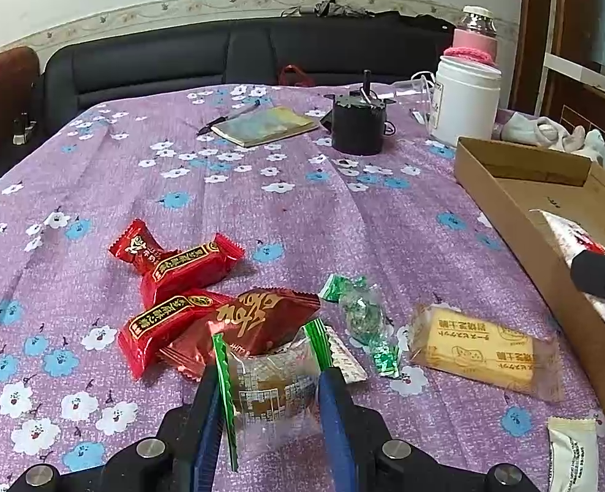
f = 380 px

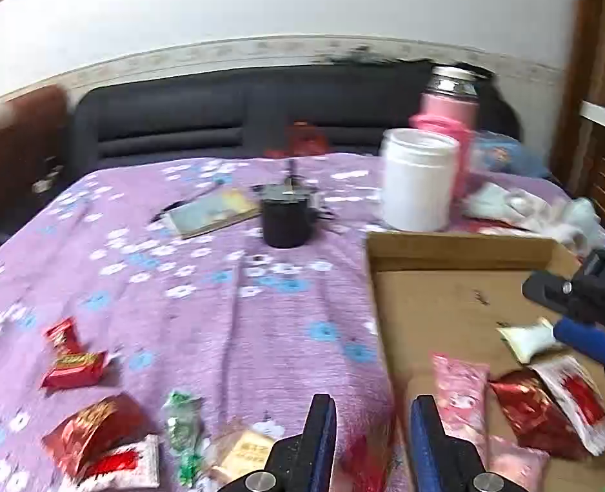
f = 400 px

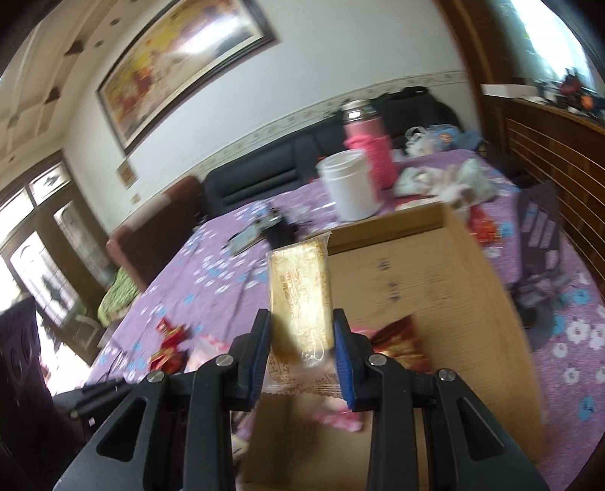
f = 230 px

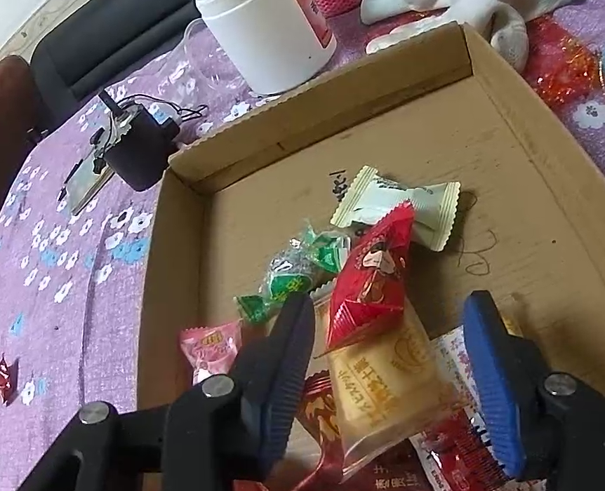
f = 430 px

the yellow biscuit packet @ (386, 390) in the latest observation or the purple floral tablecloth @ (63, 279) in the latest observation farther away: the purple floral tablecloth
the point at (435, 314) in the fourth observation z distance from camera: 17 centimeters
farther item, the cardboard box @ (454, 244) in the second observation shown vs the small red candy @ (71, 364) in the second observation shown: the cardboard box
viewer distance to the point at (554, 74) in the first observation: 110 centimeters
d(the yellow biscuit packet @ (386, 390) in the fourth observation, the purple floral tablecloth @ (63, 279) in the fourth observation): 34 centimeters
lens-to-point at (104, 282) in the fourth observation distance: 31 centimeters
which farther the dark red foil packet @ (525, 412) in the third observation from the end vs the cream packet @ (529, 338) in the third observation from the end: the cream packet
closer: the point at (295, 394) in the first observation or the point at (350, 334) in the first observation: the point at (295, 394) in the first observation
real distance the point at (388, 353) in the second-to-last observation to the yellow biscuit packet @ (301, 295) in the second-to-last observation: 9 centimeters
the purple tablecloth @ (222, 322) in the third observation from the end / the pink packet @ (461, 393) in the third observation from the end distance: 19 centimeters
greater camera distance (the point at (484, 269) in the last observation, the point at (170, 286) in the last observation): the point at (170, 286) in the last observation
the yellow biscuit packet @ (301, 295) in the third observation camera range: 12 centimeters
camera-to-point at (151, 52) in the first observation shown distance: 123 centimeters
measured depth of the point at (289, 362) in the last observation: 10 centimeters
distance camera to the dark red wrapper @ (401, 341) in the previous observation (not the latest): 16 centimeters
